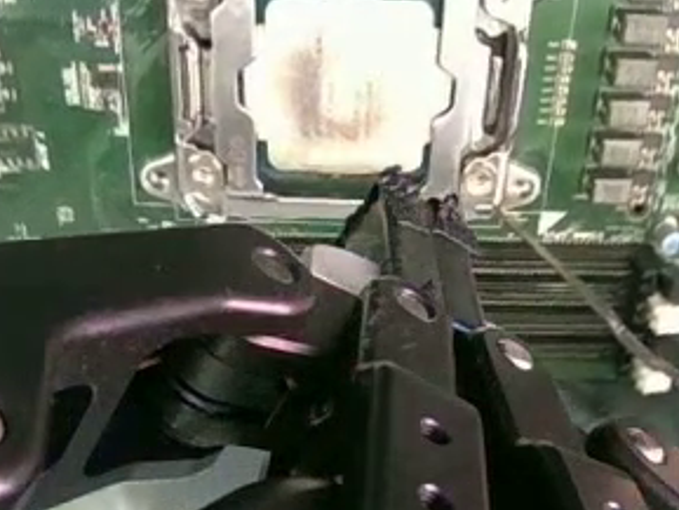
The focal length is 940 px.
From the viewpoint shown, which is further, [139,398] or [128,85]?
[128,85]

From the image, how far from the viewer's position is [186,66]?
22.1 centimetres

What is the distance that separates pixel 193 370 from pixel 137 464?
12 millimetres

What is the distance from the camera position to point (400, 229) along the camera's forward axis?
14.8cm

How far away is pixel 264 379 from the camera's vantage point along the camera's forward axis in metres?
0.11

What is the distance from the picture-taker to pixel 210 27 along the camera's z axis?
0.22 metres

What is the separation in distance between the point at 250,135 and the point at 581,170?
0.09 m

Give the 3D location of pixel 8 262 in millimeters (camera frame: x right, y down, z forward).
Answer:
(-31, 1, 88)

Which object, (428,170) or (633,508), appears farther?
(428,170)

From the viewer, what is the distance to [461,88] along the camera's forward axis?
0.22 m

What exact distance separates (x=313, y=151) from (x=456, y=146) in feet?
0.12

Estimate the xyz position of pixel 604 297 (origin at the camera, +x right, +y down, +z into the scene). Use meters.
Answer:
(0.073, 0.012, 0.257)

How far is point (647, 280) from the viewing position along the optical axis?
9.55 inches

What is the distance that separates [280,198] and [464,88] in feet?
0.18

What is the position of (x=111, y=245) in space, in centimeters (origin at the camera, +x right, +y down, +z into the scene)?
(-2.4, -0.1, 9.9)

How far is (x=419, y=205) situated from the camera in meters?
0.16

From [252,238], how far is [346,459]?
35 mm

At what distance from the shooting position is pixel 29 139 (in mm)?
236

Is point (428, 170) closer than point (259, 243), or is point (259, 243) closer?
point (259, 243)

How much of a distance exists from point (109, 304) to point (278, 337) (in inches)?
0.96

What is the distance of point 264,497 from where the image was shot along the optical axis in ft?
0.27
